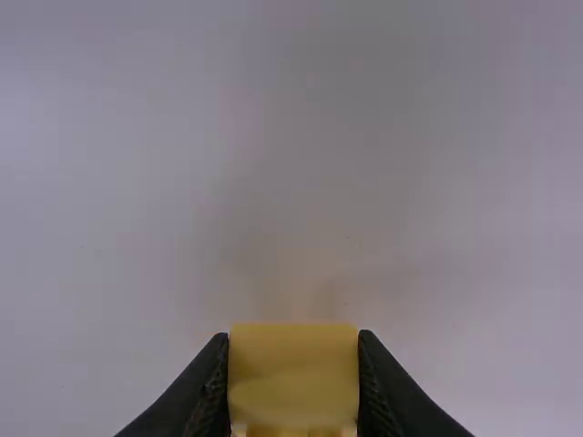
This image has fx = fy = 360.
lens-to-point (421, 349) distance: 0.13m.
the yellow block at (293, 360) observed depth: 0.09m.
distance between the yellow block at (293, 360) and point (113, 152): 0.08m.
point (250, 380) depth value: 0.08m.
sensor-to-point (419, 364) distance: 0.13m.
camera range to point (495, 326): 0.12m.
